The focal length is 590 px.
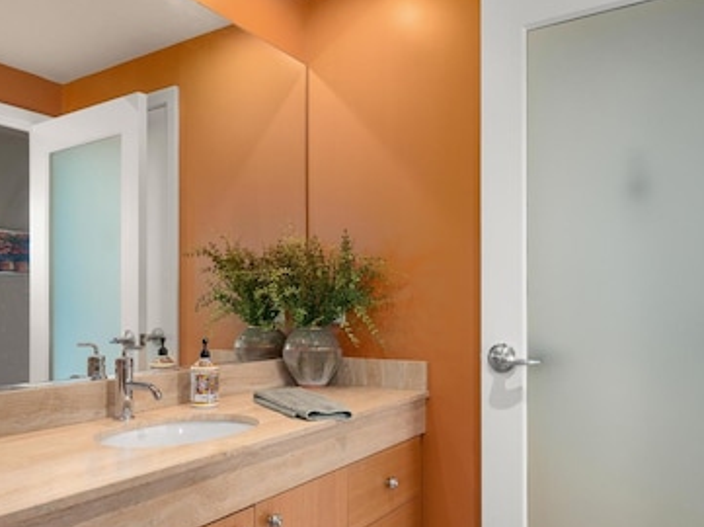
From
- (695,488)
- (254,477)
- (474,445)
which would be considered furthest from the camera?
(474,445)

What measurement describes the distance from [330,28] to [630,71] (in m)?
1.19

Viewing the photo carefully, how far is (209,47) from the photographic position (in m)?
2.03

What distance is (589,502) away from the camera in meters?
1.63

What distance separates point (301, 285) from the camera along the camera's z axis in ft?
6.85

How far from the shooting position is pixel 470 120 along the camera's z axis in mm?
2033

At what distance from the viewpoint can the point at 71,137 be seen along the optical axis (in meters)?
1.59

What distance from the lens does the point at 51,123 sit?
5.05 ft

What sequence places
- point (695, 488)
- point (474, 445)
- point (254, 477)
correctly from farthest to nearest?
point (474, 445)
point (695, 488)
point (254, 477)

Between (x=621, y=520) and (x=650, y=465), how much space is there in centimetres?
18

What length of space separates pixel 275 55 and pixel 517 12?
929 mm

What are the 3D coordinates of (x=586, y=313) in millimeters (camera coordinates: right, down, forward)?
(668, 147, 1679)

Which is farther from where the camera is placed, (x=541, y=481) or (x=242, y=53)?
(x=242, y=53)

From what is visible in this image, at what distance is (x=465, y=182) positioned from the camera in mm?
2027

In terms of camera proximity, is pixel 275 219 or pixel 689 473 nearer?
pixel 689 473

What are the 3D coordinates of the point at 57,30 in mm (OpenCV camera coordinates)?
(-775, -608, 1594)

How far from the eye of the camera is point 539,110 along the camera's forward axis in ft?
5.81

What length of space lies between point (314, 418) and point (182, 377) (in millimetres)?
507

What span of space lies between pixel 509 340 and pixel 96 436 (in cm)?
115

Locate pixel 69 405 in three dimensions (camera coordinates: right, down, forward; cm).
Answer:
(-72, 36, 148)

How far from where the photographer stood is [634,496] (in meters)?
1.58

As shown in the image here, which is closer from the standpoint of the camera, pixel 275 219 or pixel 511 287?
pixel 511 287

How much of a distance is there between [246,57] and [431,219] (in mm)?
886
